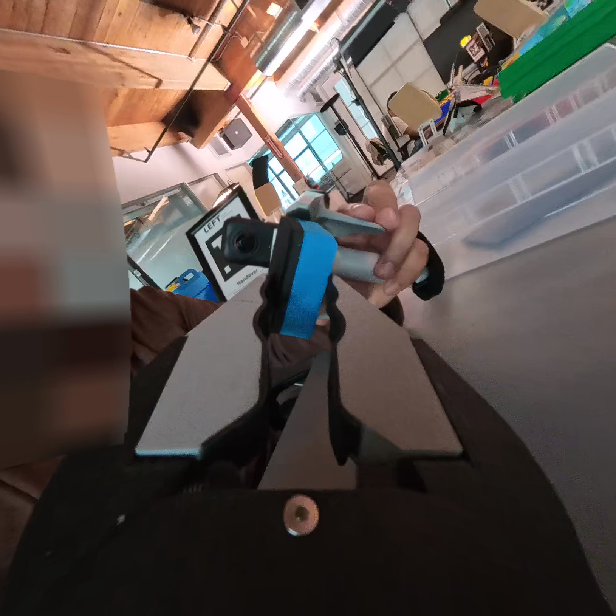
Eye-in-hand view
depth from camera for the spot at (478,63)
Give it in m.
4.11 m
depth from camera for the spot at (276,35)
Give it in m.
3.81 m
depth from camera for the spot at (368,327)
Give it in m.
0.10 m
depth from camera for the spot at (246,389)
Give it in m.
0.08 m
